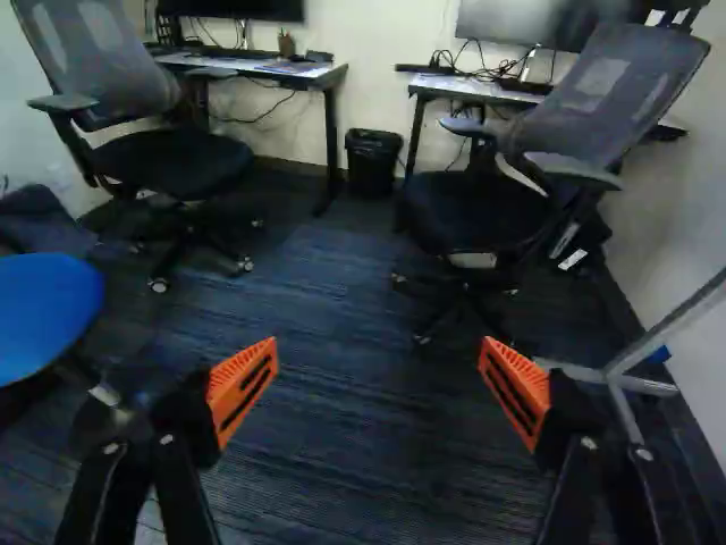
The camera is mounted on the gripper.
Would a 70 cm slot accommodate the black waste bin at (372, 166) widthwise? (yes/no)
yes
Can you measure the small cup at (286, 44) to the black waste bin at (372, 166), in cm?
approx 84.1 cm
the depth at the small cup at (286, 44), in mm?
Roughly 1576 mm from the viewpoint.
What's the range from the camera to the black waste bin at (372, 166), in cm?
The camera is 181.5 cm from the black waste bin at (372, 166).
